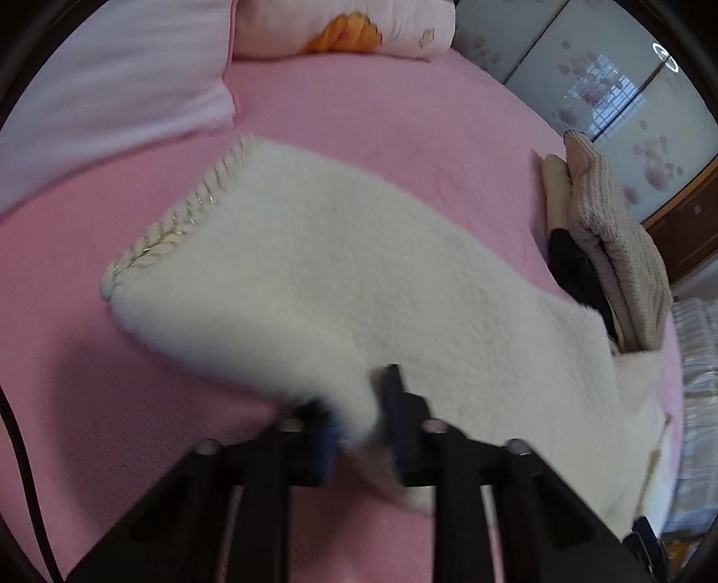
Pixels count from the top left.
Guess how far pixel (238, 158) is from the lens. About 12.4 cm.
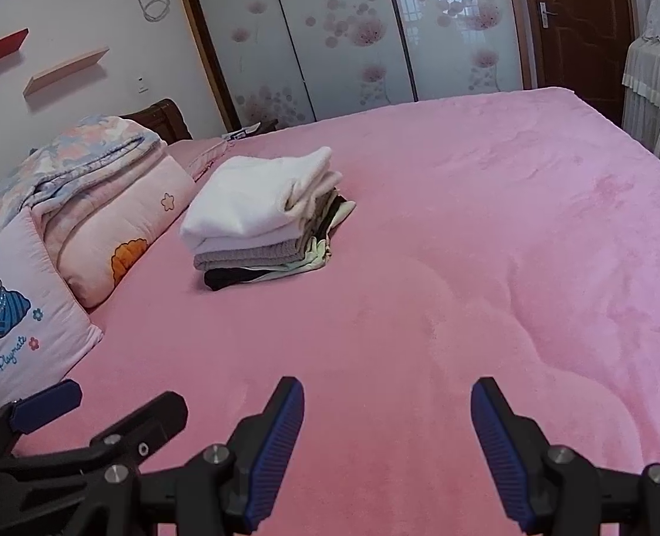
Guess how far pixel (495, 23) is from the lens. About 157.9 cm.
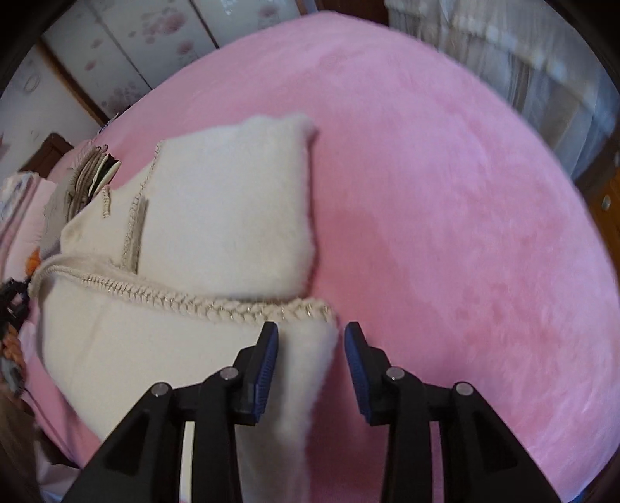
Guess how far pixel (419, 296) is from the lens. About 13.6 cm.
